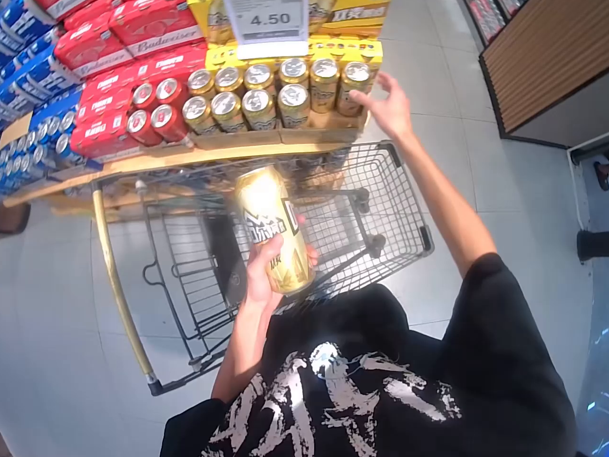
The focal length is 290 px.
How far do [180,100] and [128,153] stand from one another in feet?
0.746

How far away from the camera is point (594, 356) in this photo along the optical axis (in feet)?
3.903

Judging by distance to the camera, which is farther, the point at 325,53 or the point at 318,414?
the point at 325,53

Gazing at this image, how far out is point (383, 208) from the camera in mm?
997

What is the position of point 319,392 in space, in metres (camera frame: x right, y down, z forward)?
(0.015, 0.200, 0.317)

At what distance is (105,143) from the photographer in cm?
56.9

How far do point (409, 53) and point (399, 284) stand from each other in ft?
5.855

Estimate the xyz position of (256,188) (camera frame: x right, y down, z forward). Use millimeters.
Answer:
(-59, -49, 354)

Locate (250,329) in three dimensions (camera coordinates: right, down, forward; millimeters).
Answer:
(-80, 143, 397)

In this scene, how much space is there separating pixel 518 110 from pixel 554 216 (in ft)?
2.431

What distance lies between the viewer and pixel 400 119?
1.417 feet

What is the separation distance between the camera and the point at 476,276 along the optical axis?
342 millimetres

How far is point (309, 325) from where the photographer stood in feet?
1.758

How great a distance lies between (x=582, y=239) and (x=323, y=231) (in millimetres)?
1782

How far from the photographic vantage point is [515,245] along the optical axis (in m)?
1.523

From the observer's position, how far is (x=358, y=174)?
100.9 centimetres

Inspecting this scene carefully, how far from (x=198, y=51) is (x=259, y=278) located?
0.542 m

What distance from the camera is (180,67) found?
0.555 metres

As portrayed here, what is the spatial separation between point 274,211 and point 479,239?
29.0 cm
